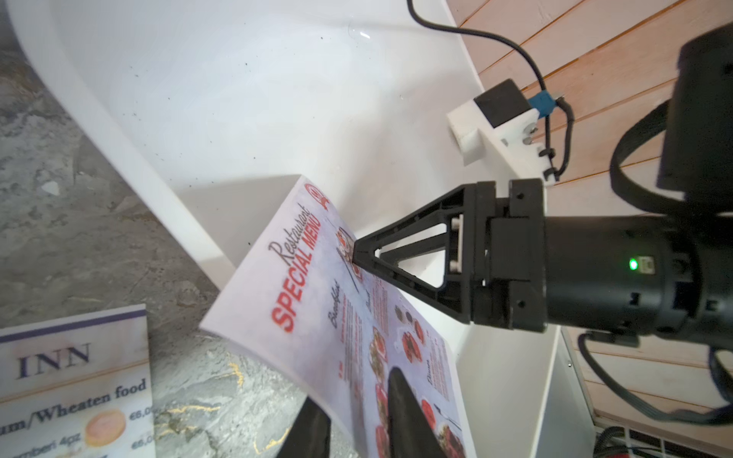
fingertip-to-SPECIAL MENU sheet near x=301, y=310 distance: 0.032 m
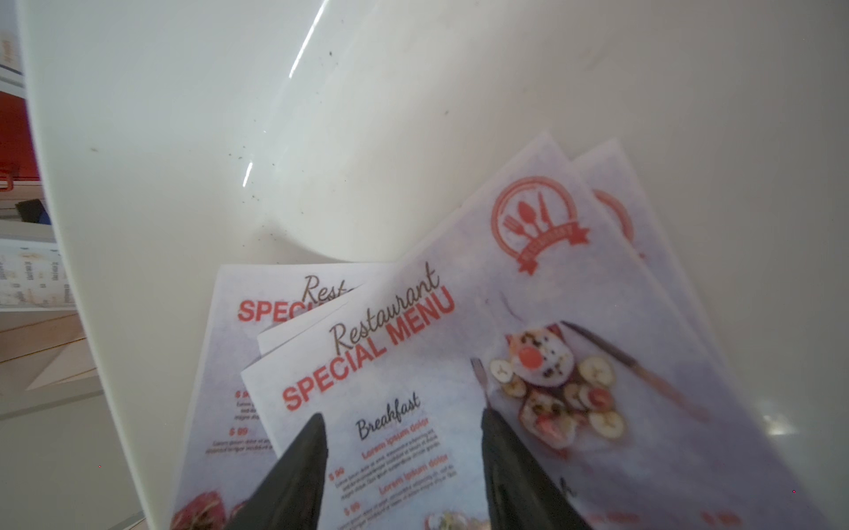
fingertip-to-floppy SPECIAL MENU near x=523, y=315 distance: 0.050 m
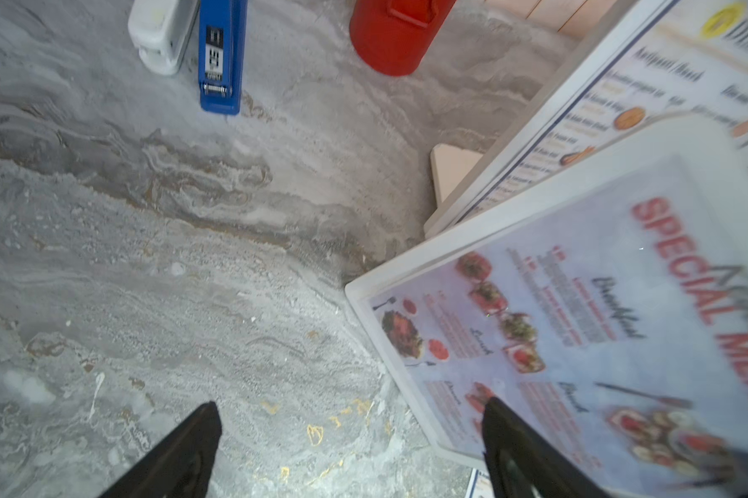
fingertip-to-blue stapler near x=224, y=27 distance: 0.275 m
